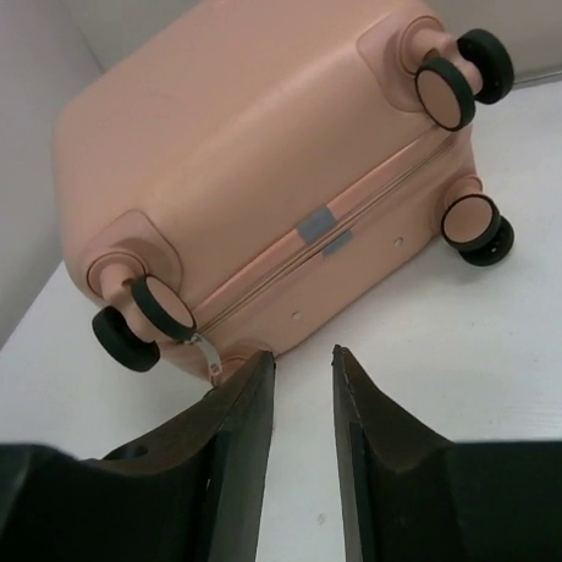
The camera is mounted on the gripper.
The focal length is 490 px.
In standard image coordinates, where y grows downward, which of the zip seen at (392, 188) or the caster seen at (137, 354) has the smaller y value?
the zip
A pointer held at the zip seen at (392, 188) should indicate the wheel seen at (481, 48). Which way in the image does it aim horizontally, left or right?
right
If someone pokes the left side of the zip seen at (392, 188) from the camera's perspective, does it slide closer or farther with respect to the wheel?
closer
